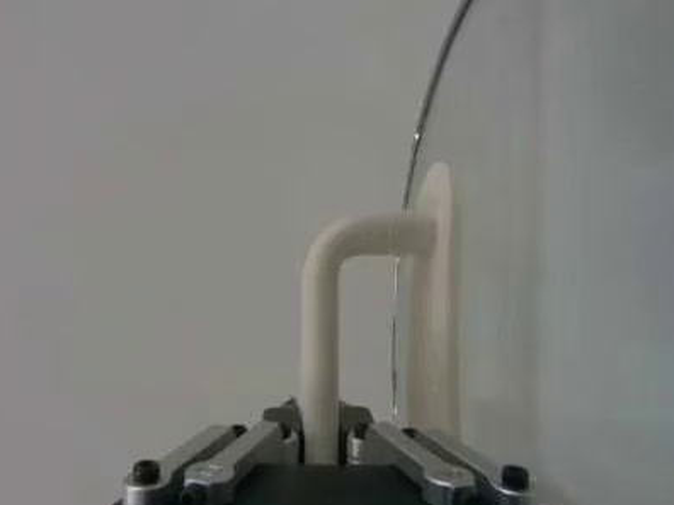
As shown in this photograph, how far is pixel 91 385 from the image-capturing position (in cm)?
55.5

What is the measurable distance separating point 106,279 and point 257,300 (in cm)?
15.6

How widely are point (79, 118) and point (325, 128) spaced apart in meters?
0.246

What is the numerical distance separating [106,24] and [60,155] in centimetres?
13.6

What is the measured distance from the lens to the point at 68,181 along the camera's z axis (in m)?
0.545

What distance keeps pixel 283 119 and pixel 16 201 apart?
0.281m

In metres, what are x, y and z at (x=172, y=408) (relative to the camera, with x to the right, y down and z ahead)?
(-0.171, 0.162, 0.563)

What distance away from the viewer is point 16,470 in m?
0.550

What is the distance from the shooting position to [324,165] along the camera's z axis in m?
0.570

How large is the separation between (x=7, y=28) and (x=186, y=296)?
12.46 inches

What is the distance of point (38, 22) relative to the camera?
1.750ft

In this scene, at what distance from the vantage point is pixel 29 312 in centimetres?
54.6

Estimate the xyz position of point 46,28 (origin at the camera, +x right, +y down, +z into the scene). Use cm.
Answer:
(-28.5, -22.1, 53.4)

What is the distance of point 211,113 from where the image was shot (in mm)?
556

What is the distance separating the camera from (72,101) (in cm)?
54.1

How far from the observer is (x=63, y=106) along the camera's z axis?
540 millimetres

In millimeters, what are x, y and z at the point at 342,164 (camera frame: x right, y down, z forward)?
(5, -89, 572)

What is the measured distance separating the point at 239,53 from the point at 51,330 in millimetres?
339
